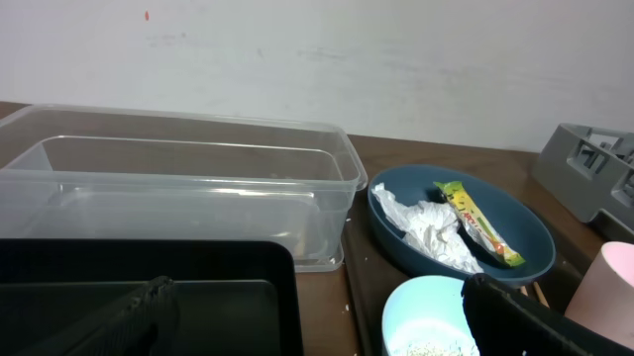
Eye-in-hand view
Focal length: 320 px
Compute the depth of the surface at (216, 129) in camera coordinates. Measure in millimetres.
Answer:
358 millimetres
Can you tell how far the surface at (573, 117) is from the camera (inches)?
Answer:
26.1 inches
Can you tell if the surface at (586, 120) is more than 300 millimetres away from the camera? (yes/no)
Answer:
Yes
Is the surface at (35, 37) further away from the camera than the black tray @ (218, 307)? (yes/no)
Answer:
Yes
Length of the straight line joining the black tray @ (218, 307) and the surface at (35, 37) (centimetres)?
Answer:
52.8 centimetres
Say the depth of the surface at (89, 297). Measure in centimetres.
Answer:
25.7 centimetres
